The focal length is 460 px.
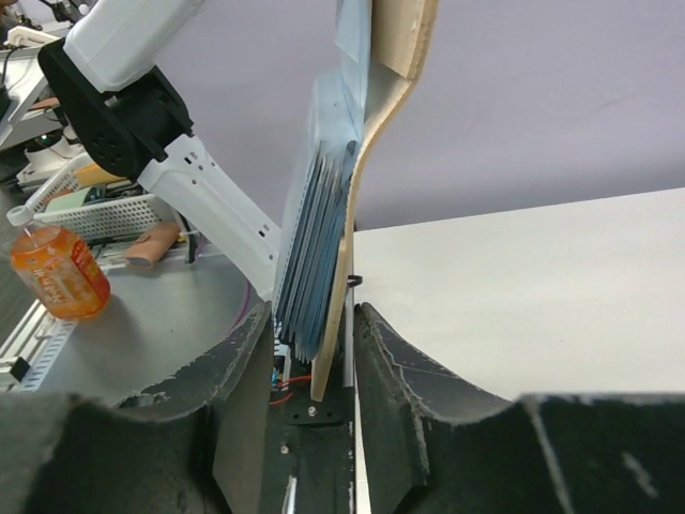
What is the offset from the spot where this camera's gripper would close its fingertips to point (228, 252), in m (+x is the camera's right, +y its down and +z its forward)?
(-0.111, -0.022, 0.332)

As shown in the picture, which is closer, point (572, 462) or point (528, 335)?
point (572, 462)

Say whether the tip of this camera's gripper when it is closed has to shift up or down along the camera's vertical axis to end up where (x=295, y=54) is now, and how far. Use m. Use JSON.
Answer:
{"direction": "up", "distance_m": 0.308}

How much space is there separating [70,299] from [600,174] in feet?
2.899

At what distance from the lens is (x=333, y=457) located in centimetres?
50.0

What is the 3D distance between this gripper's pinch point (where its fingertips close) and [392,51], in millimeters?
79

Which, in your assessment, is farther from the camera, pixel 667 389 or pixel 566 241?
pixel 566 241

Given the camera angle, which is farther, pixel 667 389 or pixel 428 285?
pixel 428 285

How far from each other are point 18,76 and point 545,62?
69.4 cm

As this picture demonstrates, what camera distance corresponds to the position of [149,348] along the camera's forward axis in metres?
0.674

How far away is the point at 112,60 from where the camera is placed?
0.371 m

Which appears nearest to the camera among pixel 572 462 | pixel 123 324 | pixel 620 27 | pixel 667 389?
pixel 572 462

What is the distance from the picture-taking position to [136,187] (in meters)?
0.915

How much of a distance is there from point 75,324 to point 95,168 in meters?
0.387

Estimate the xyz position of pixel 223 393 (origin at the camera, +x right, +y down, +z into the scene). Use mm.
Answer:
(-20, 23, 76)

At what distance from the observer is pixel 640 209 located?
2.384ft

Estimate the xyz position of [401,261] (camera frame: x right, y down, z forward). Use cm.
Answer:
(9.1, 0.8, 73.0)

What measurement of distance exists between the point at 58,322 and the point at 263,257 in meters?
0.497

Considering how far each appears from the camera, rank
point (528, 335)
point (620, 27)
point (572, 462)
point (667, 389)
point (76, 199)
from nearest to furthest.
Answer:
point (572, 462) < point (667, 389) < point (528, 335) < point (620, 27) < point (76, 199)

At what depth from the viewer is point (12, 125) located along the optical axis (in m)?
0.475

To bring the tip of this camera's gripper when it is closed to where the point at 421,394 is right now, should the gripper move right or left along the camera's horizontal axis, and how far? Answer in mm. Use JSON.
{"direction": "right", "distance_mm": 23}

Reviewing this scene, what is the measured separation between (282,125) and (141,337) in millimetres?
396

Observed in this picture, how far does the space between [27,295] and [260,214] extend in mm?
2278

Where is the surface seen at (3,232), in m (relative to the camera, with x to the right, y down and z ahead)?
(-1.034, -0.073, 1.346)

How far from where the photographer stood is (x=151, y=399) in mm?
73

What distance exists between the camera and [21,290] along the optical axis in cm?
224.4

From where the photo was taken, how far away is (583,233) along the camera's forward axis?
0.707m
